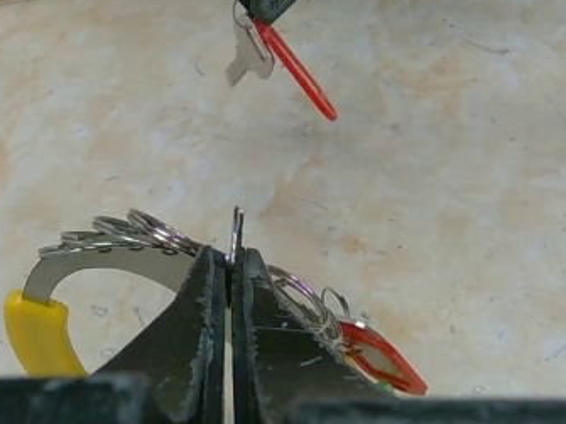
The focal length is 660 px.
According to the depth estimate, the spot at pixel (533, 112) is 36.6 cm from the camera.
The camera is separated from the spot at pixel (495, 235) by 32.0 cm.
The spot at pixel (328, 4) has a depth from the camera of 46.0 cm.
